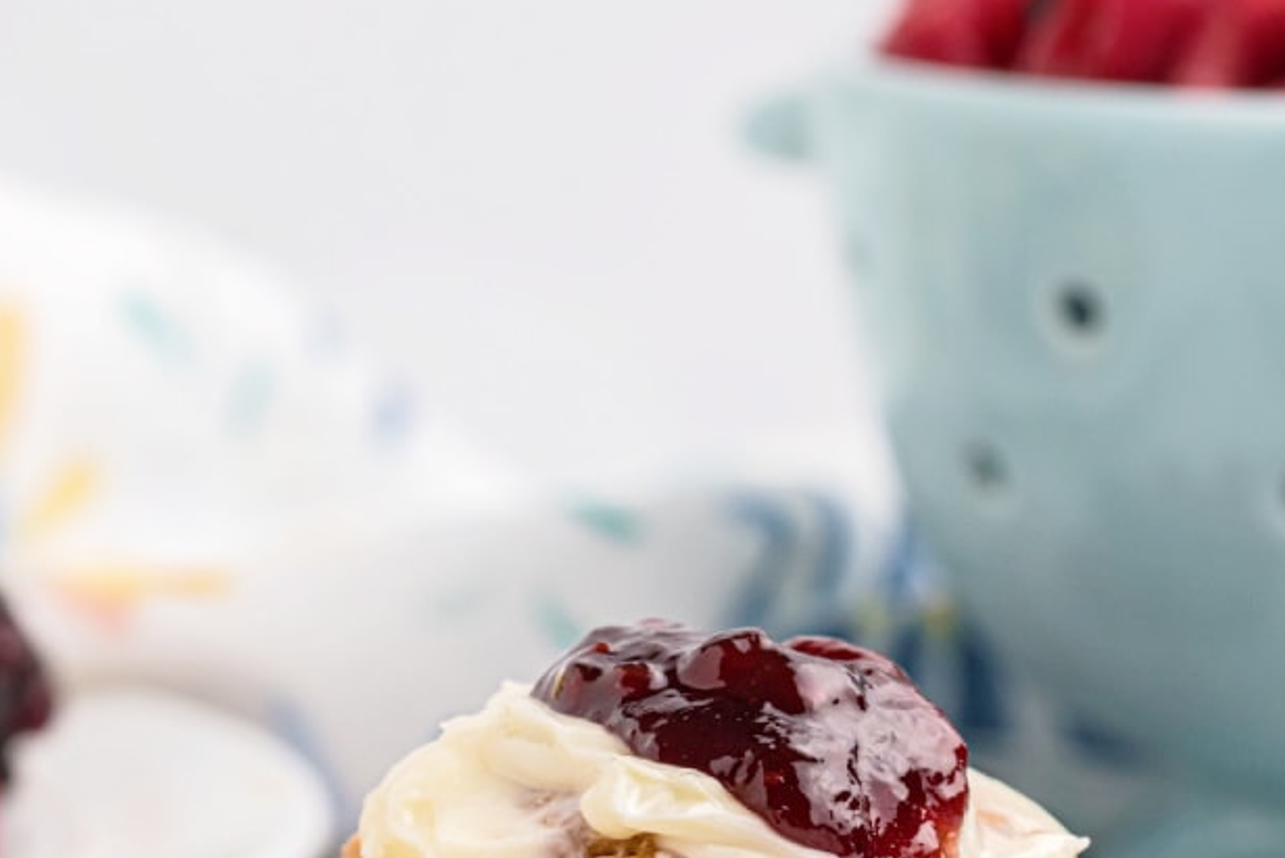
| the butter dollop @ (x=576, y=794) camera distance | 45.1 centimeters |
